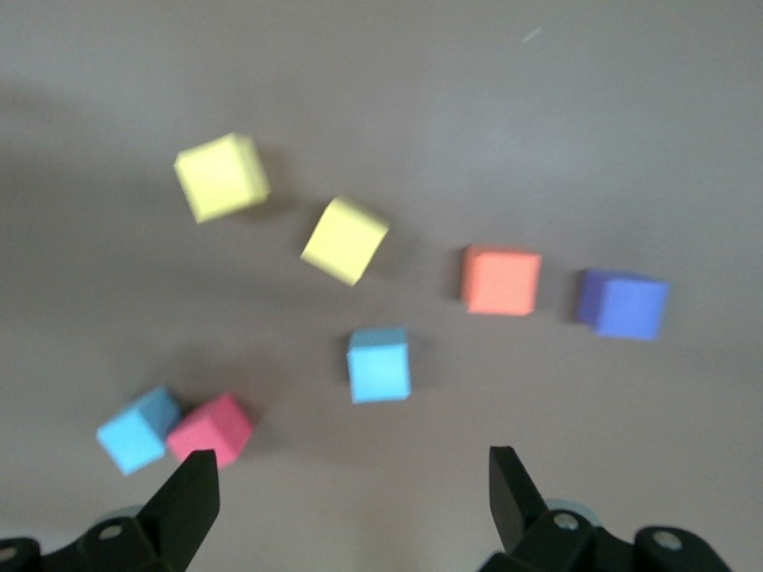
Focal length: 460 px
**To help someone find the light blue matte cube at (377, 354), should I tell them to look right of the nearer-in yellow block at (221, 173) in the image?
A: no
B: yes**
B

**If the arm was aimed at the light blue matte cube at (377, 354) but stopped at the nearer-in yellow block at (221, 173), on which side of its target did it miss, right or left?
A: left
B: right**
A

